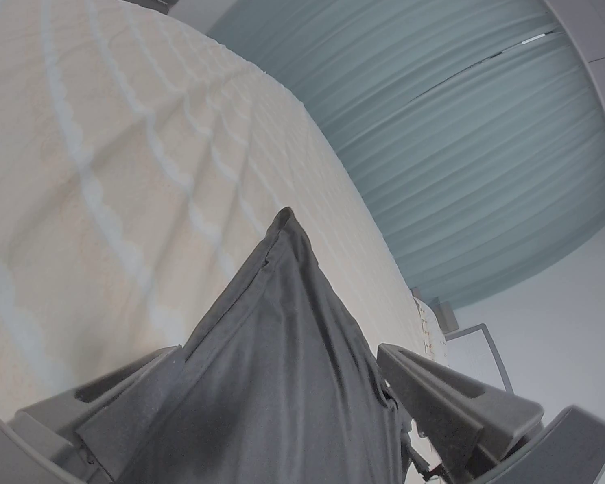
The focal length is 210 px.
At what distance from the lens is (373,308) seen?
0.476 metres

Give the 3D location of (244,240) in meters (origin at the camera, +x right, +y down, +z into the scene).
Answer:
(-0.058, -0.001, 0.205)

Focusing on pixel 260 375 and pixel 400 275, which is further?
pixel 400 275

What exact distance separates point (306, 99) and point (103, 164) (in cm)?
165.9

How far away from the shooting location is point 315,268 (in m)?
0.274

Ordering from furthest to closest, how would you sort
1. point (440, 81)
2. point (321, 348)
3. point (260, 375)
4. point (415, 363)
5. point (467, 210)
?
point (467, 210), point (440, 81), point (321, 348), point (260, 375), point (415, 363)

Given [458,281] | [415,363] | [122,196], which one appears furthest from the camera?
[458,281]

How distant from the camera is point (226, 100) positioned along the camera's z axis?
0.997 ft

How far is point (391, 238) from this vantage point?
1.608 meters

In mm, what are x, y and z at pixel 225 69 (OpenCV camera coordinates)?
(-161, -387, 369)

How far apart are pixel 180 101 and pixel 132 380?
0.281 m

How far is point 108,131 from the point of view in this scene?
0.113 m

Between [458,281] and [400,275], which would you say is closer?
[400,275]

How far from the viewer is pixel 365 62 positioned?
1.195 metres

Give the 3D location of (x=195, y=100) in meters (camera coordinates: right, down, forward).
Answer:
(-0.137, -0.191, 0.227)

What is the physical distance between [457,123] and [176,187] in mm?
1745

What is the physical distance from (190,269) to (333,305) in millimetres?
195

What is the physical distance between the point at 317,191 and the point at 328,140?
1.177m

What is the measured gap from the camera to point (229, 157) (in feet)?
0.790

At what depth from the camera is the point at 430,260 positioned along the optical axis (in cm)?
157.9

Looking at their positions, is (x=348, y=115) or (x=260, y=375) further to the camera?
(x=348, y=115)

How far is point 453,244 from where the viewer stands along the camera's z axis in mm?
1476

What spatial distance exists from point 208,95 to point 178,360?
13.45 inches
